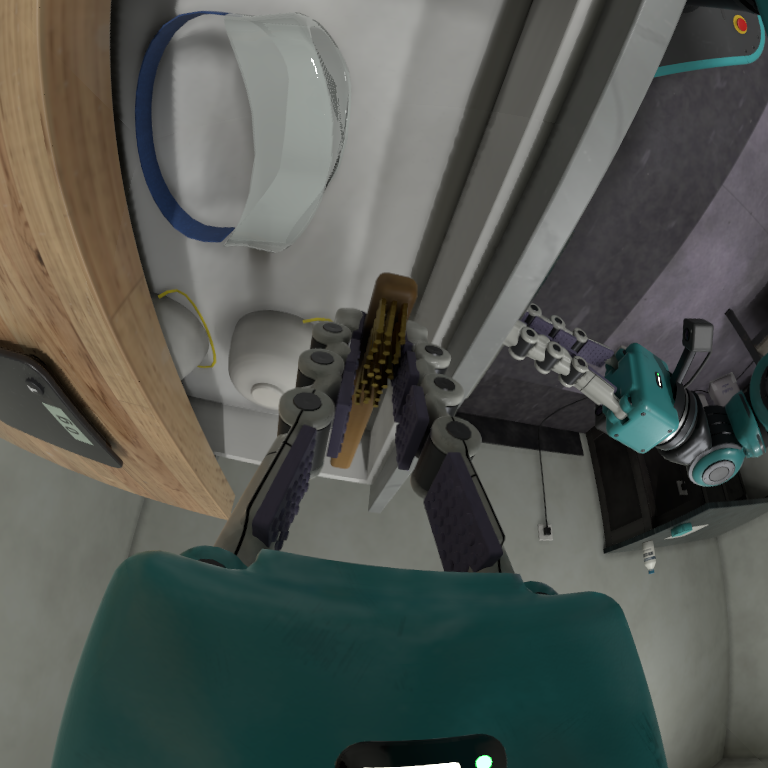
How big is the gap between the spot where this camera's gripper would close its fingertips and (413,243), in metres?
0.154

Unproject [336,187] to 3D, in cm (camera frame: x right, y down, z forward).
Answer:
(-3.4, -14.2, 23.0)

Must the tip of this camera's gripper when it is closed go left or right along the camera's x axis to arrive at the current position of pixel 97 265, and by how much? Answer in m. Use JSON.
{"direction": "left", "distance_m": 0.128}

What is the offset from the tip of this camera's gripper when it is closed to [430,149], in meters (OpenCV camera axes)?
(0.034, -0.145, 0.053)

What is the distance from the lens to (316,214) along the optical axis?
0.248 metres

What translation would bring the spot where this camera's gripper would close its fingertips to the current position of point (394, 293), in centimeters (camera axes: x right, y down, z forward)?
(0.7, -2.0, -2.5)

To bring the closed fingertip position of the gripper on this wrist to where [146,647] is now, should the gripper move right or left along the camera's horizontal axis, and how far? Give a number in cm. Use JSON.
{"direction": "left", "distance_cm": 2.3}

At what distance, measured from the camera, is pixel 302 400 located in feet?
0.301

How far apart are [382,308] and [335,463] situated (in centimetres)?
16.2

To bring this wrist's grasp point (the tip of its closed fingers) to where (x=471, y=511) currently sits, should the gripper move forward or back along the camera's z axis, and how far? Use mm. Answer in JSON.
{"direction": "back", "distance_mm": 73}

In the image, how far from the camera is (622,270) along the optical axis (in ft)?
3.407

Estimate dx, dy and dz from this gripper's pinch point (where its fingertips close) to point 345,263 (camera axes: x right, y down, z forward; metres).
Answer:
(-0.029, -0.088, 0.135)

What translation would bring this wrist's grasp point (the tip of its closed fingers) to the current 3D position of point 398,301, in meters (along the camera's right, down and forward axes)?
(0.008, -0.018, -0.023)

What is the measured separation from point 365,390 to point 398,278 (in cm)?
4.8

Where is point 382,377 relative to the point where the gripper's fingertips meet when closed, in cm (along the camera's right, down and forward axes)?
(0.2, 0.9, -0.3)

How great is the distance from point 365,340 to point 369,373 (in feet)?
0.053

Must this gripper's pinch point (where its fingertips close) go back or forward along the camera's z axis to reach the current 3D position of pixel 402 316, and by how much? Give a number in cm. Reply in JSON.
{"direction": "back", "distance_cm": 2.7}

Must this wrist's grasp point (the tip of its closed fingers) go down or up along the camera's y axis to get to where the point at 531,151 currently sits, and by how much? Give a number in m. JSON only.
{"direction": "up", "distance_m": 0.097}

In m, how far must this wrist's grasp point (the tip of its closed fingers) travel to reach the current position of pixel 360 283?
0.170

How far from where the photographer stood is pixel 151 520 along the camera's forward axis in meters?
1.181
